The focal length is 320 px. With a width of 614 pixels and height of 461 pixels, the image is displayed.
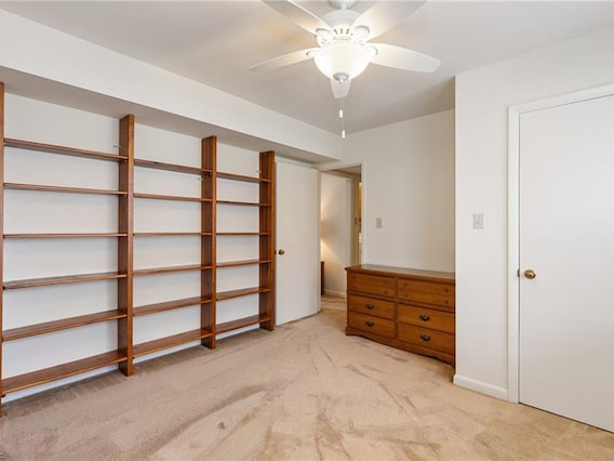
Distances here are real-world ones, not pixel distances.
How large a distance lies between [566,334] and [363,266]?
206 centimetres

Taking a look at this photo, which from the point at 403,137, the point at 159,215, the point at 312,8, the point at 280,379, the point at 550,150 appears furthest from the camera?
the point at 403,137

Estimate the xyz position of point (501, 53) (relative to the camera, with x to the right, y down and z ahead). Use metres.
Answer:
(1.39, -1.26, 2.25)

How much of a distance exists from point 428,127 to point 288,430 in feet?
10.6

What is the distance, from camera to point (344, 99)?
120 inches

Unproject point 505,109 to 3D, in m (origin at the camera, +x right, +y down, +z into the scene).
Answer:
(1.47, -0.89, 2.33)

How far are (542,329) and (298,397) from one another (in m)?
1.78

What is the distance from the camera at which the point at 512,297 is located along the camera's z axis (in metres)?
2.29

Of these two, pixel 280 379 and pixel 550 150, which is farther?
pixel 280 379

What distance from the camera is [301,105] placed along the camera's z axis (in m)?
3.26

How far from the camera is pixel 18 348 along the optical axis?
2329 mm

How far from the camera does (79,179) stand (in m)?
2.60

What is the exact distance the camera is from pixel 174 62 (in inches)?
96.1

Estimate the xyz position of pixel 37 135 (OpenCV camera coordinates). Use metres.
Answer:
(-2.01, -0.71, 2.40)

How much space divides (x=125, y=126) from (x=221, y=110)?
803mm

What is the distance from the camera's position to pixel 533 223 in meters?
2.21

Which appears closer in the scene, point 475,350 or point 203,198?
point 475,350

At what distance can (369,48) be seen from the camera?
1667mm

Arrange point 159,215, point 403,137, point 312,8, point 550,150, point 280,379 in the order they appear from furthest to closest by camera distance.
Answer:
1. point 403,137
2. point 159,215
3. point 280,379
4. point 550,150
5. point 312,8

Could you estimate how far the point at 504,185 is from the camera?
7.68ft

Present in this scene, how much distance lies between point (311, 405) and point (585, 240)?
6.95 feet

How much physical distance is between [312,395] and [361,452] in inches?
25.8

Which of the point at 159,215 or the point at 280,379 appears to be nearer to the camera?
the point at 280,379
